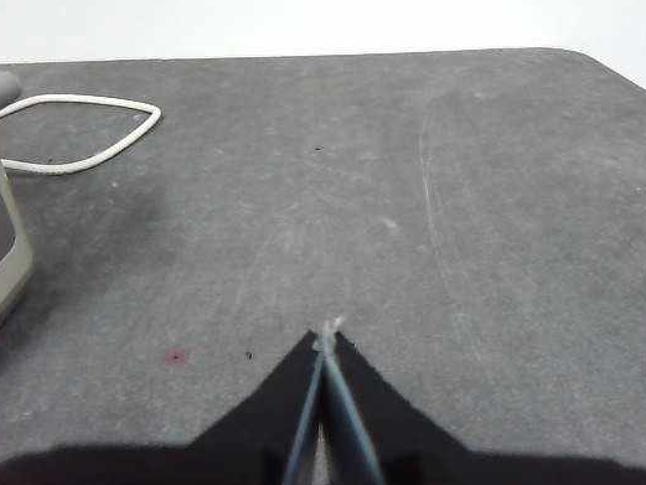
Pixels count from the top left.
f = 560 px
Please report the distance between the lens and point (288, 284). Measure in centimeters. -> Depth: 33.7 cm.
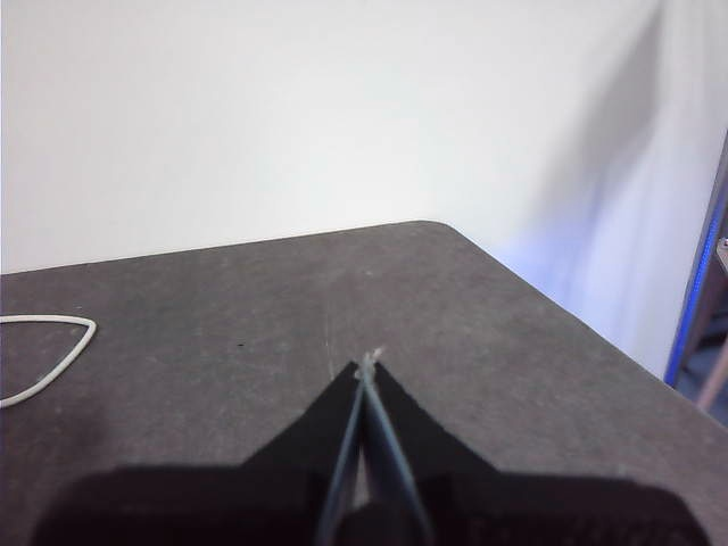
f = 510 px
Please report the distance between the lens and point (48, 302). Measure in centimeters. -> Depth: 63.7 cm.
